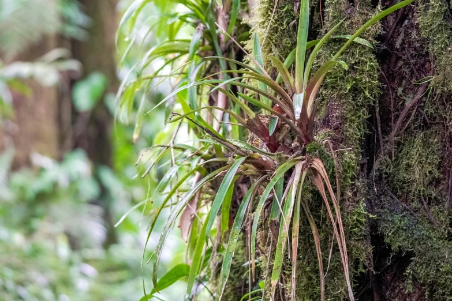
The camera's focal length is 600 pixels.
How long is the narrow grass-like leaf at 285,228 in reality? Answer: Around 0.28 meters long.
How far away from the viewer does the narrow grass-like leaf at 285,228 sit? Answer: Somewhere near 1.22 meters.
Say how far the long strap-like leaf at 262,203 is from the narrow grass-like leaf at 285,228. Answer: About 0.07 meters, straight-line.
